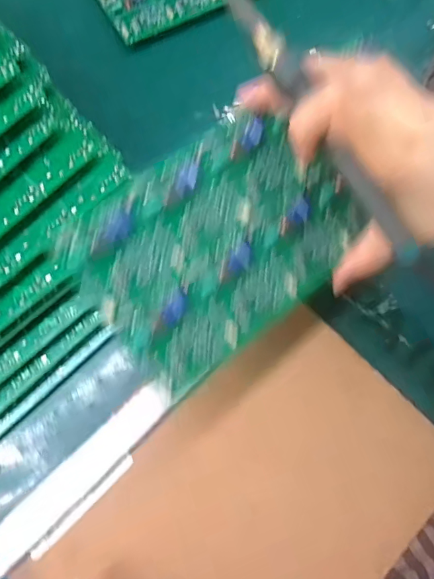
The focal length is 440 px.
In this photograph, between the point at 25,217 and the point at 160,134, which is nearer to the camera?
the point at 25,217

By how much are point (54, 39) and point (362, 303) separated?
0.359m

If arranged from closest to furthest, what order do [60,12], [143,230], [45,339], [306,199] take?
[143,230], [306,199], [45,339], [60,12]

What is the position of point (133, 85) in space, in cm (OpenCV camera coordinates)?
(-7.4, -18.1, 38.9)

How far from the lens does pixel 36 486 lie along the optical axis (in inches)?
11.81

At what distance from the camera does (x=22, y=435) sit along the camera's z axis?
1.016 feet

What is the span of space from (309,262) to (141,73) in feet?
0.825

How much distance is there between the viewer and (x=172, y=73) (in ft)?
1.282

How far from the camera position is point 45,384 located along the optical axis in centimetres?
31.3

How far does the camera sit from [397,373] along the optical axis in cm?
32.4

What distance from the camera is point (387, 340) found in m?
0.331

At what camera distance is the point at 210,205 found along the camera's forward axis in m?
0.245

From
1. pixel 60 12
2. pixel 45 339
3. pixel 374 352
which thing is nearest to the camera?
pixel 45 339

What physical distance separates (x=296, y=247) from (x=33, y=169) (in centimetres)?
17.6

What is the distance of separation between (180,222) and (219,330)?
6.3 cm

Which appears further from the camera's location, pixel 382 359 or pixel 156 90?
pixel 156 90

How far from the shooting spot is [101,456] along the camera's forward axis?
0.296m

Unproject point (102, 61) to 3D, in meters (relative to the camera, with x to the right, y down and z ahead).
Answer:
(-0.104, -0.208, 0.398)

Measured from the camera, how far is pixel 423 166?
21.1 centimetres

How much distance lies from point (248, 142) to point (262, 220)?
4.4cm

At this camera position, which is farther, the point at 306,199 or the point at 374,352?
the point at 374,352

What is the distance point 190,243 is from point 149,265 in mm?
25

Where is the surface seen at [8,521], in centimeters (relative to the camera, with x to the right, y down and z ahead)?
(-13.2, 14.8, 28.9)
